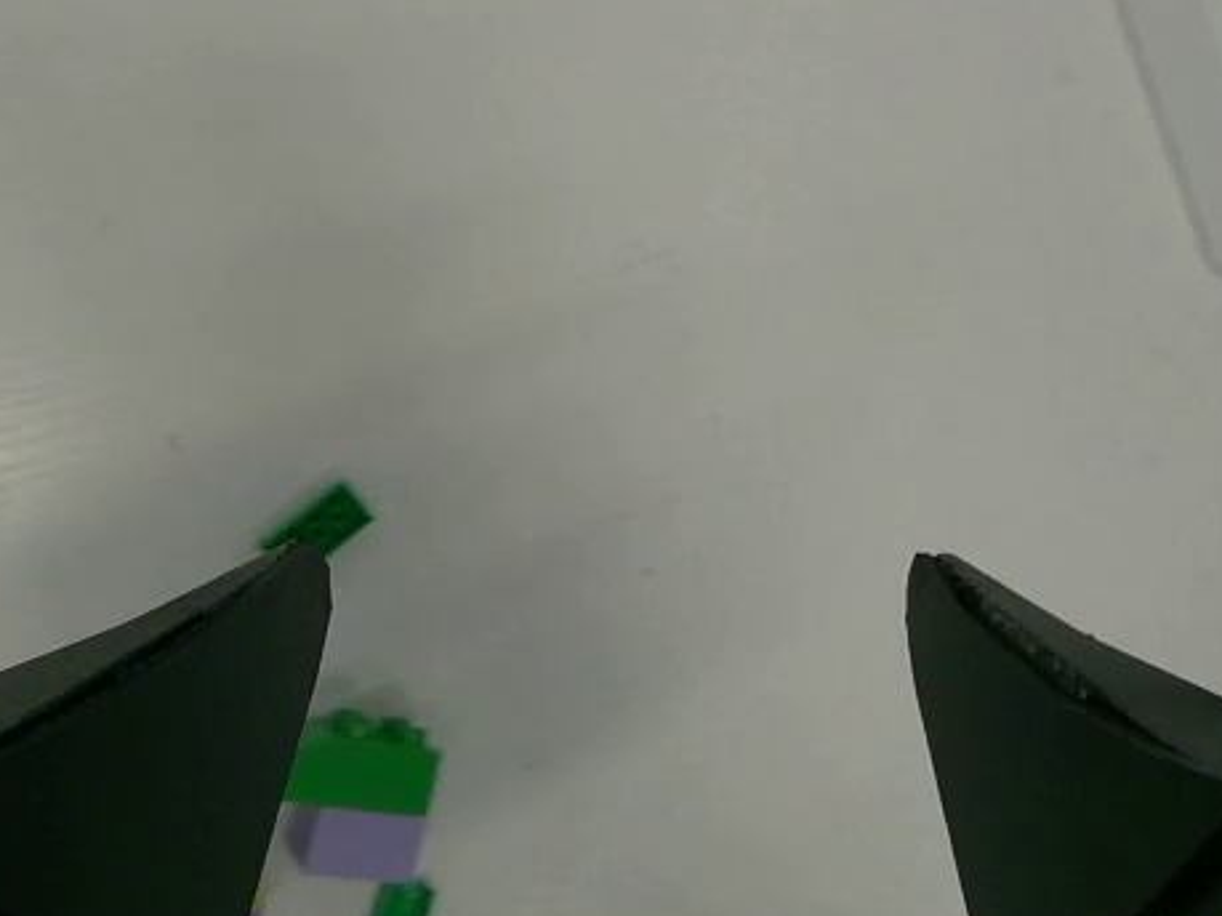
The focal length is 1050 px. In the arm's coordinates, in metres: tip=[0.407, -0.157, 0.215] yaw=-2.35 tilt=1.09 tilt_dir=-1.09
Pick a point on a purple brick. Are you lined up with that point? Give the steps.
Purple brick: pixel (336, 840)
Spot straight below the gripper: (309, 565)
Error right in the image ~ 0.006 m
Error up in the image ~ -0.077 m
Image right, in the arm's axes = (cos(yaw), sin(yaw)) = (cos(-2.35), sin(-2.35)) = (-0.703, -0.711)
Image up, in the arm's axes = (-sin(yaw), cos(yaw)) = (0.711, -0.703)
Move = error right * image right + error up * image up = 0.006 * (-0.703, -0.711) + (-0.077) * (0.711, -0.703) = (-0.059, 0.050) m
New position = tip + move = (0.407, -0.157) + (-0.059, 0.050) = (0.348, -0.107) m
Distance to move = sqrt((-0.059)**2 + 0.050**2) = 0.077 m
Lined up (within 0.02 m)? 0.077 >= 0.02, so no
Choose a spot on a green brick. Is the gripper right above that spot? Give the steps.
Green brick: pixel (368, 765)
Spot straight below the gripper: (309, 565)
Error right in the image ~ 0.014 m
Error up in the image ~ -0.057 m
Image right, in the arm's axes = (cos(yaw), sin(yaw)) = (cos(-2.35), sin(-2.35)) = (-0.703, -0.711)
Image up, in the arm's axes = (-sin(yaw), cos(yaw)) = (0.711, -0.703)
Move = error right * image right + error up * image up = 0.014 * (-0.703, -0.711) + (-0.057) * (0.711, -0.703) = (-0.050, 0.030) m
New position = tip + move = (0.407, -0.157) + (-0.050, 0.030) = (0.357, -0.127) m
Distance to move = sqrt((-0.050)**2 + 0.030**2) = 0.058 m
Lined up (within 0.02 m)? 0.058 >= 0.02, so no
